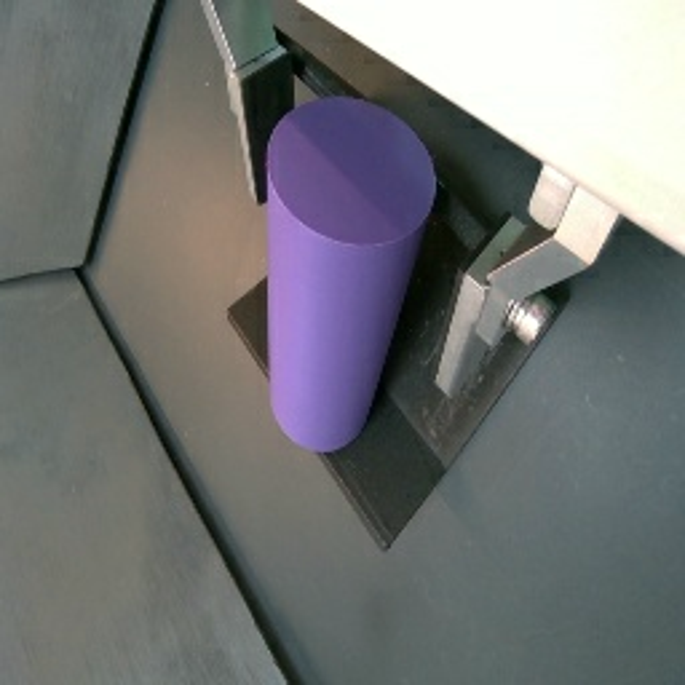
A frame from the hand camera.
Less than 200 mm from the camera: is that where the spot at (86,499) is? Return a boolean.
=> False
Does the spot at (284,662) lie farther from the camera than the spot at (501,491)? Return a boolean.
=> True
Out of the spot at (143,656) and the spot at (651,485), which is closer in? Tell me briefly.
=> The spot at (651,485), by the look of it.
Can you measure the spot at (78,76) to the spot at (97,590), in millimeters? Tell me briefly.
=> Best guess: 265 mm.
